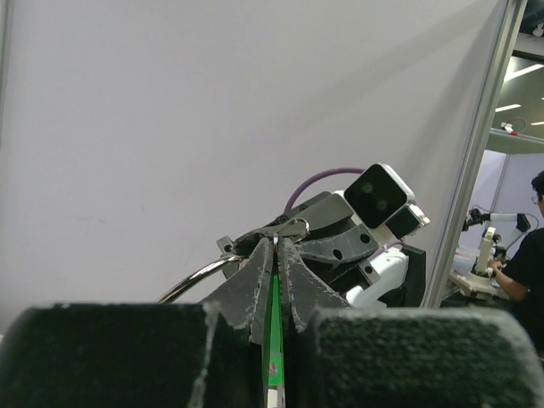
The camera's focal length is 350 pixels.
point (116,195) distance from viewpoint = 768mm
measured depth of point (426,167) = 747mm
distance camera to point (491,150) = 3387mm
point (468,46) vs point (505,299) nearer = point (468,46)
point (142,223) distance from lens = 775mm
